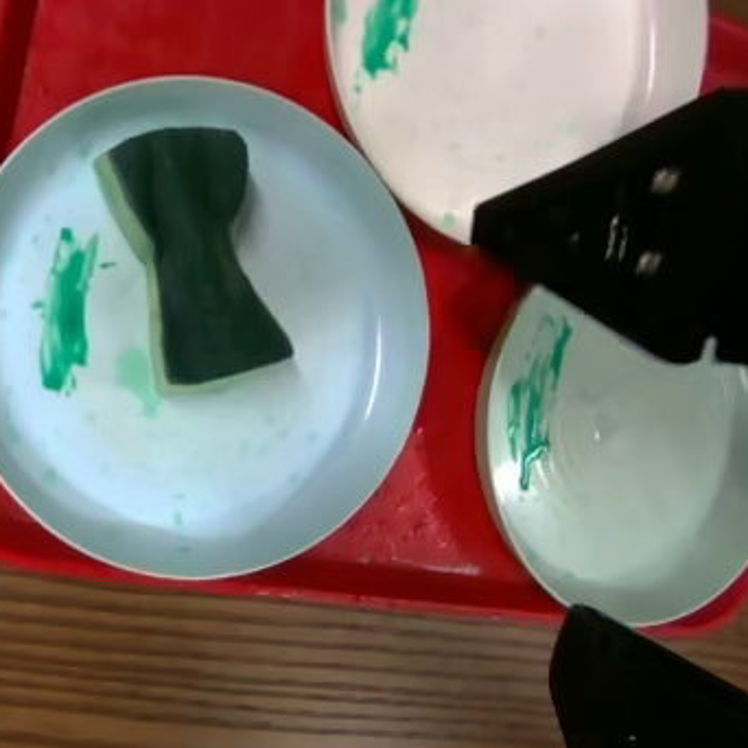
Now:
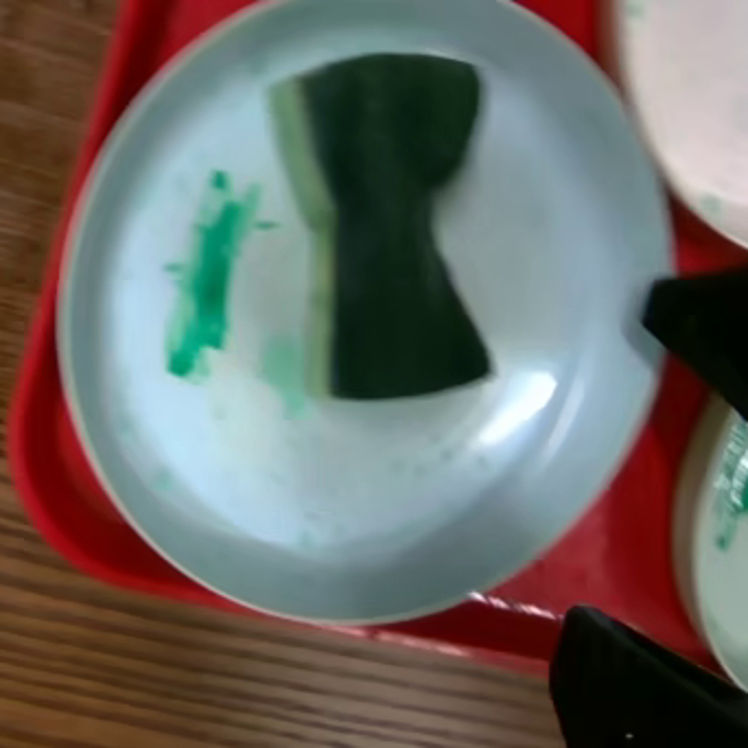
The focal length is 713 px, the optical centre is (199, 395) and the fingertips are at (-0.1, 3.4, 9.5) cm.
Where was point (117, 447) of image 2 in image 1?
[10, 455]
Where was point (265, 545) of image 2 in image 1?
[146, 526]
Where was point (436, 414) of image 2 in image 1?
[267, 401]
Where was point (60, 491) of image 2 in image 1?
out of view
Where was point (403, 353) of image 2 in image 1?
[219, 343]
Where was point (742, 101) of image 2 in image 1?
[453, 144]
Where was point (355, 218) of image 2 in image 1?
[167, 246]
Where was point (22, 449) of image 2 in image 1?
out of view
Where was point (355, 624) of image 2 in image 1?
[228, 577]
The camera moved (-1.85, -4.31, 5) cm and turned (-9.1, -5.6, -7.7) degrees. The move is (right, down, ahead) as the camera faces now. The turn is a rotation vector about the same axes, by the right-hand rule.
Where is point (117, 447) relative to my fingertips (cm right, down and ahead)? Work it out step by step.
In image 1: (10, 455)
Lens distortion: small
Without the rotation = (10, 455) rotated by (9.1, 5.6, 7.7) degrees = (84, 321)
Disparity in y = 321 - 447 = -126 px
Pixels from centre = 321 - 395 = -74 px
Depth = (focal length * move down - pixels from centre * move ahead) / disparity = (713 * (-4.31) - (-74) * 5) / (-126) = (-3073.03 - (-370)) / (-126) = -2703.03 / (-126) = 21.5 cm
Right of the camera = (x - centre x) * depth / focal length = (117 - 199) * 21.5 / 713 = -2.5 cm
Down from the camera = (y - centre y) * depth / focal length = (447 - 395) * 21.5 / 713 = 1.6 cm
Offset = (right, down, depth) - fingertips = (-2.5, 1.6, 21.5) - (-0.1, 3.4, 9.5) = (-2.4, -1.8, 12.0) cm
Between the fingers? no
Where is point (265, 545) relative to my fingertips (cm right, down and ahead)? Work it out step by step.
In image 1: (146, 526)
Lens distortion: small
Without the rotation = (146, 526) rotated by (9.1, 5.6, 7.7) degrees = (207, 408)
Disparity in y = 408 - 545 = -137 px
Pixels from centre = 408 - 395 = 13 px
Depth = (focal length * move down - pixels from centre * move ahead) / disparity = (713 * (-4.31) - 13 * 5) / (-137) = (-3073.03 - 65) / (-137) = -3138.03 / (-137) = 22.9 cm
Right of the camera = (x - centre x) * depth / focal length = (265 - 199) * 22.9 / 713 = 2.1 cm
Down from the camera = (y - centre y) * depth / focal length = (545 - 395) * 22.9 / 713 = 4.8 cm
Offset = (right, down, depth) - fingertips = (2.1, 4.8, 22.9) - (-0.1, 3.4, 9.5) = (2.2, 1.4, 13.4) cm
Between the fingers? no
